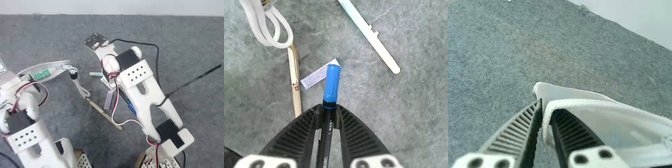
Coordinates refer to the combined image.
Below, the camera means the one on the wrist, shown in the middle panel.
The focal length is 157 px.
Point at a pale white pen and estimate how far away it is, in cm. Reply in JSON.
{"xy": [369, 31], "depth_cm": 22.5}
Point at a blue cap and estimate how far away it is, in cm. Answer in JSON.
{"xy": [331, 83], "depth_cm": 12.7}
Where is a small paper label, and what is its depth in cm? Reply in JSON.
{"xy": [315, 76], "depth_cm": 24.2}
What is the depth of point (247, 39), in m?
0.229
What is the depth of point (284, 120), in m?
0.256
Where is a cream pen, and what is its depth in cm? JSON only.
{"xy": [296, 96], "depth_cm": 24.4}
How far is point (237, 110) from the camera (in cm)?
24.9
